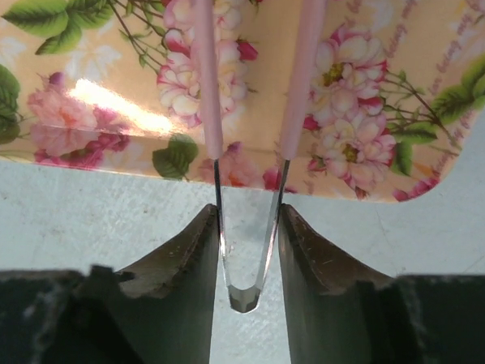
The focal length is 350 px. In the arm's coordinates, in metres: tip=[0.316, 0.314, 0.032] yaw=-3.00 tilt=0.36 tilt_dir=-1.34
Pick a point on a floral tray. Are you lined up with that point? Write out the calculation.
Floral tray: pixel (52, 60)
Spot straight below the gripper: (249, 185)
Offset right in the image ≈ -0.078 m
Offset up in the image ≈ 0.060 m
Image right, in the arm's axes = (cos(yaw), sin(yaw)) = (cos(-3.00), sin(-3.00)) = (-0.990, -0.141)
Image up, in the arm's axes = (-sin(yaw), cos(yaw)) = (0.141, -0.990)
Move = offset right × image right + offset up × image up = -0.078 × (-0.990, -0.141) + 0.060 × (0.141, -0.990) = (0.086, -0.048) m
New position = tip + move = (0.316, 0.314) + (0.086, -0.048) = (0.402, 0.266) m
Length of the move = √(0.086² + (-0.048)²) = 0.098 m
Lined up (within 0.02 m)? 0.098 ≥ 0.02, so no
